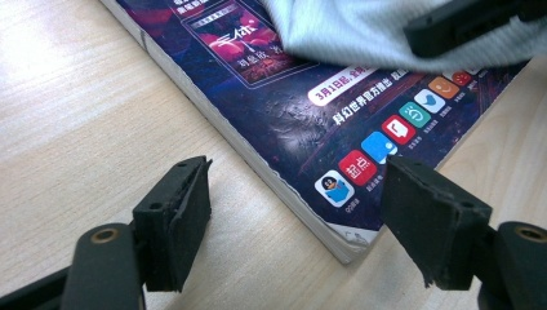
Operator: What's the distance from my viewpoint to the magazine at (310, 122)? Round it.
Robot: The magazine at (310, 122) lies at roughly 5 in from the camera.
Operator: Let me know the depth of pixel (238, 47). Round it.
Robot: Relative to the camera, pixel (238, 47) sits at a depth of 5 in.
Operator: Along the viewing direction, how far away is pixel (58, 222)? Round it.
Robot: Pixel (58, 222) sits 4 in from the camera.
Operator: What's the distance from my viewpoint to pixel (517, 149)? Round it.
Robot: The camera sees pixel (517, 149) at a depth of 6 in.
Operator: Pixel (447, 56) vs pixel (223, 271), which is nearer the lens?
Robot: For pixel (447, 56) versus pixel (223, 271), closer to the camera is pixel (223, 271).
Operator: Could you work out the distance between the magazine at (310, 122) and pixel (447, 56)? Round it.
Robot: The magazine at (310, 122) and pixel (447, 56) sit about 3 in from each other.
